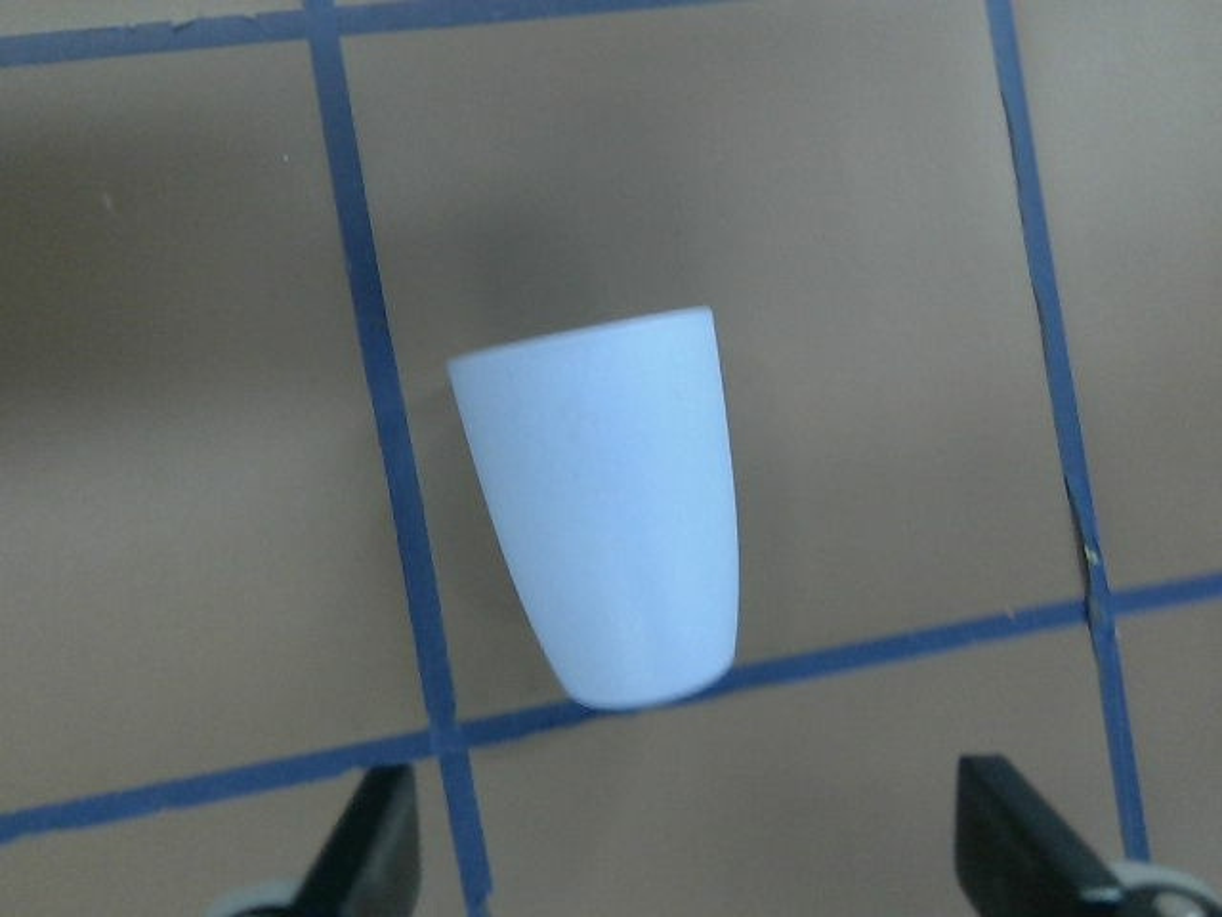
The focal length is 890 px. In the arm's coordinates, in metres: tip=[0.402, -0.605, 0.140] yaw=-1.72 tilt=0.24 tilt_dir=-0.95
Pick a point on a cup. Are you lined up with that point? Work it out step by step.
Cup: at (596, 425)
Where the gripper would land: (603, 682)
Offset right in the picture ~ -0.005 m
Offset up in the picture ~ 0.071 m
Picture right, in the arm's axes = (cos(yaw), sin(yaw)) = (cos(-1.72), sin(-1.72)) = (-0.149, -0.989)
Picture up, in the arm's axes = (-sin(yaw), cos(yaw)) = (0.989, -0.149)
Move = offset right * picture right + offset up * picture up = -0.005 * (-0.149, -0.989) + 0.071 * (0.989, -0.149) = (0.071, -0.006) m
New position = tip + move = (0.402, -0.605) + (0.071, -0.006) = (0.473, -0.611) m
Distance to move = sqrt(0.071**2 + (-0.006)**2) = 0.071 m
Lined up (within 0.02 m)? 0.071 >= 0.02, so no
